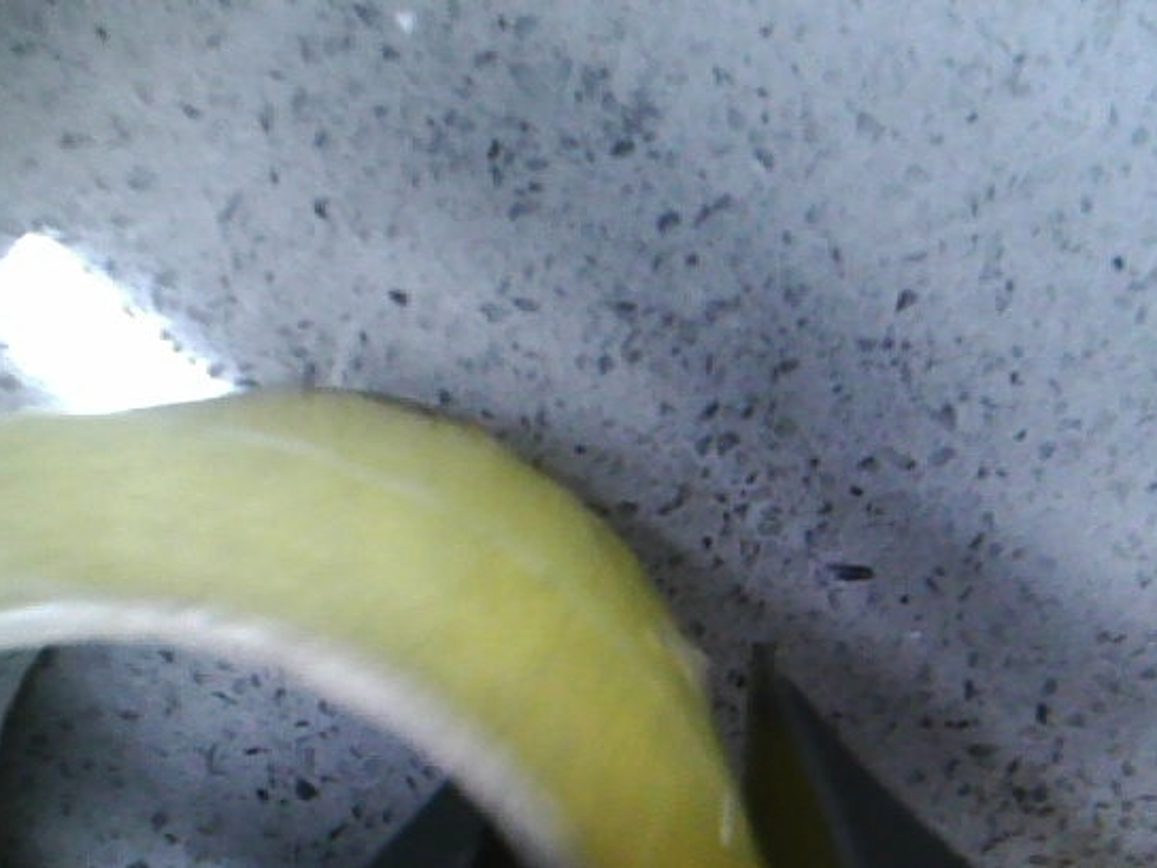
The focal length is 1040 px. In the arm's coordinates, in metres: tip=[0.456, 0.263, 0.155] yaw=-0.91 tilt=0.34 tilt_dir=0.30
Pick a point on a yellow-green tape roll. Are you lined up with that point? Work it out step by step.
Yellow-green tape roll: pixel (347, 541)
Spot straight below the gripper: (658, 773)
Error right in the picture ≈ -0.028 m
Error up in the picture ≈ 0.029 m
Picture right, in the arm's axes = (cos(yaw), sin(yaw)) = (cos(-0.91), sin(-0.91)) = (0.614, -0.790)
Picture up, in the arm's axes = (-sin(yaw), cos(yaw)) = (0.790, 0.614)
Move = error right × picture right + error up × picture up = -0.028 × (0.614, -0.790) + 0.029 × (0.790, 0.614) = (0.006, 0.040) m
Goal = tip + move = (0.456, 0.263) + (0.006, 0.040) = (0.462, 0.303) m
Distance to move = √(0.006² + 0.040²) = 0.040 m
Lined up (within 0.02 m)? 0.040 ≥ 0.02, so no
